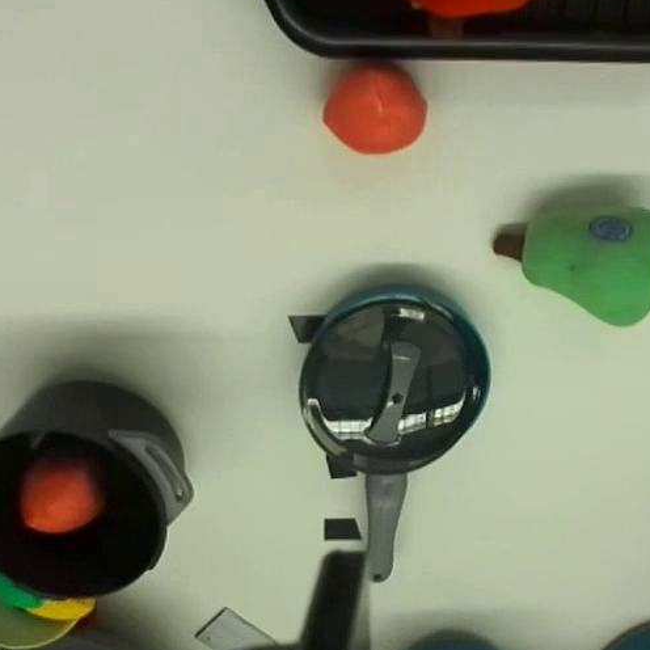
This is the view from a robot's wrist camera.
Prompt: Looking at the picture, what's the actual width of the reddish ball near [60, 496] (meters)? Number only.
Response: 0.048

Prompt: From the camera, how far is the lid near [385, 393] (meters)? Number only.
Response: 0.588

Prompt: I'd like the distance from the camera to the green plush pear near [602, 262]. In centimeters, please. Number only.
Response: 53.4

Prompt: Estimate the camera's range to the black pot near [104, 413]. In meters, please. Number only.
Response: 0.548

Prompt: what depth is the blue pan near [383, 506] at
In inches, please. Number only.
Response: 24.9

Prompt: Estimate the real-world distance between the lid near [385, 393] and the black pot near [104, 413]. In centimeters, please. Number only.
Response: 16.4

